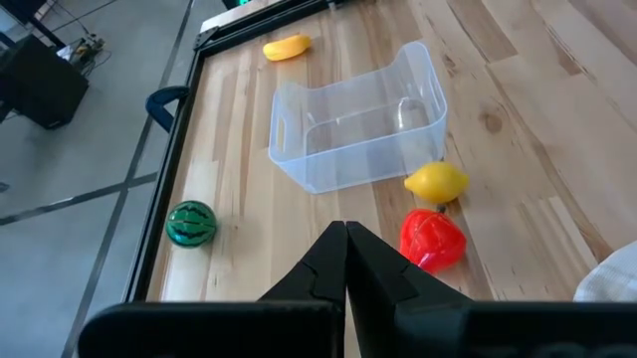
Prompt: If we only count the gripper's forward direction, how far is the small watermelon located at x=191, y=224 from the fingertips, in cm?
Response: Approximately 26.2 cm.

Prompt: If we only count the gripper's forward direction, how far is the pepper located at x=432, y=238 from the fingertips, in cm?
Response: Approximately 16.1 cm.

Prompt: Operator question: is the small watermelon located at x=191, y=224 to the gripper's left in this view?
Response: Yes.

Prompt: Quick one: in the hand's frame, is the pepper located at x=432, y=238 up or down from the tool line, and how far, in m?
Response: Down by 0.092 m.

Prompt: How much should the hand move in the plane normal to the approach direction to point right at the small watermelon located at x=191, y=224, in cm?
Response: Left by 17.3 cm, down by 13.1 cm.

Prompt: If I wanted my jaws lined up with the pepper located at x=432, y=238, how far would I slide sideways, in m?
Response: Right by 0.090 m.

